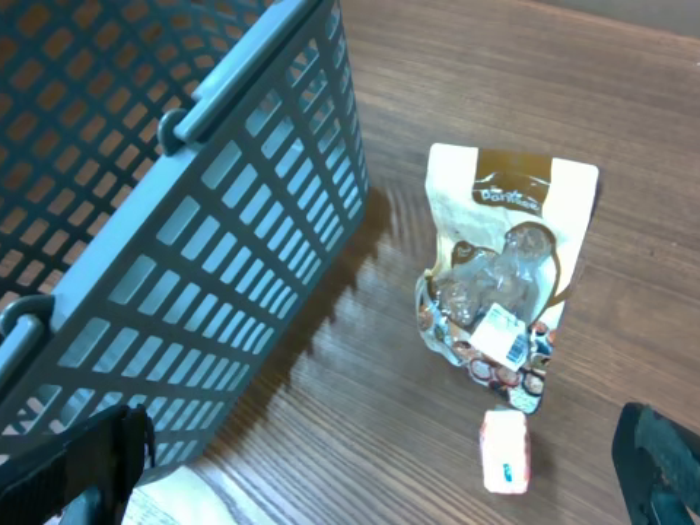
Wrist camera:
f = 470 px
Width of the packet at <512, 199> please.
Best guess: 0.122 metres.
